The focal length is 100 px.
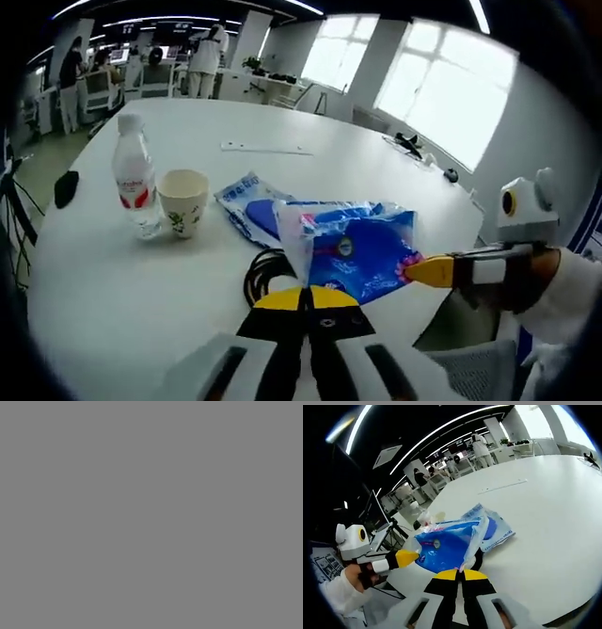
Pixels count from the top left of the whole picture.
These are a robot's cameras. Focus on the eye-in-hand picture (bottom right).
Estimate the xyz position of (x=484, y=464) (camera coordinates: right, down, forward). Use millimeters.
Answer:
(728, -1641, 2368)

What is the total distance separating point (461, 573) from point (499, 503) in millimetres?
354

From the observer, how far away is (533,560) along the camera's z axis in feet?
0.540

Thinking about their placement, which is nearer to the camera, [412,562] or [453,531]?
[453,531]

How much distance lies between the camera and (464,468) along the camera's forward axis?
241.0cm

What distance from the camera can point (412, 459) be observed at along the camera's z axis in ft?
14.389

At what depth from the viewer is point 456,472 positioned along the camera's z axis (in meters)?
2.555

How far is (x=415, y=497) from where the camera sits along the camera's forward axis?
3.911 m

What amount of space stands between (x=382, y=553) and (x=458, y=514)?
0.377 meters

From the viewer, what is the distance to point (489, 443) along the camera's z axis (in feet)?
13.790

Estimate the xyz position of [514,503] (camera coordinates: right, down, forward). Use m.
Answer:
(0.215, -0.073, 0.336)

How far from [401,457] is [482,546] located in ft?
16.640

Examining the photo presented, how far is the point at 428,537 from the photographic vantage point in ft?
0.551

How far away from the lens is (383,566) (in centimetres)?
11.6

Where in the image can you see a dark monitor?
[373, 519]

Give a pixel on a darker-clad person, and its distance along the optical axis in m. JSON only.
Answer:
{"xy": [419, 479], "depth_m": 3.018}

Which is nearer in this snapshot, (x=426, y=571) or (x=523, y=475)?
(x=426, y=571)

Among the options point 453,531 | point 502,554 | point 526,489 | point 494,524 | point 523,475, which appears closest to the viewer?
point 453,531

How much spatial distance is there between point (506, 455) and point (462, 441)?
1.468 meters
